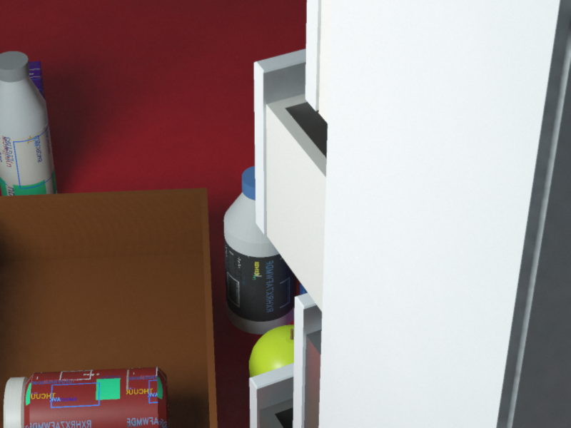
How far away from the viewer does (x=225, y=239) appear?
3.868 ft

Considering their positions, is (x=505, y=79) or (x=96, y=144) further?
(x=96, y=144)

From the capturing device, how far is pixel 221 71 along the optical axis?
60.14 inches

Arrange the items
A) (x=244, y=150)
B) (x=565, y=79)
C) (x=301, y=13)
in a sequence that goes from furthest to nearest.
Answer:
(x=301, y=13) → (x=244, y=150) → (x=565, y=79)

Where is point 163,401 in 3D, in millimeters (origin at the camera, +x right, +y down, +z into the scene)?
(-91, 141, 1061)

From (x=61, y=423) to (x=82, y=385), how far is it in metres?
0.033

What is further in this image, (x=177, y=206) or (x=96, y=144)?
(x=96, y=144)

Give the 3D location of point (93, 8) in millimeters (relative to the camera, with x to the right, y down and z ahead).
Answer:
(-220, -236, 1625)

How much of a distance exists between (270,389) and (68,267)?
13.74 inches

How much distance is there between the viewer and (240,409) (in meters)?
1.151

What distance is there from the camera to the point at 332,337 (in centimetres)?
76.9

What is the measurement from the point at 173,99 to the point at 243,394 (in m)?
0.428

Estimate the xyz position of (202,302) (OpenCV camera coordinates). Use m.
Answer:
(-0.073, 0.078, 1.243)

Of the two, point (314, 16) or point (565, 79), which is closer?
point (565, 79)

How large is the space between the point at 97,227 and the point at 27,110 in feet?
0.400

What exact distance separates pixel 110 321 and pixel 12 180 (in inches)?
6.99

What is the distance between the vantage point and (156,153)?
1.415m

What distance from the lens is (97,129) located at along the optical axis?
1445mm

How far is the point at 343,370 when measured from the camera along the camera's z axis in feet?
2.519

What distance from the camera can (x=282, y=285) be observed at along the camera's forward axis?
1.190 metres

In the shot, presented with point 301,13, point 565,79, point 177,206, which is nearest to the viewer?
point 565,79

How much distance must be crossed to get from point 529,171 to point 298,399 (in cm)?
41.2

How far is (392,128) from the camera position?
626mm
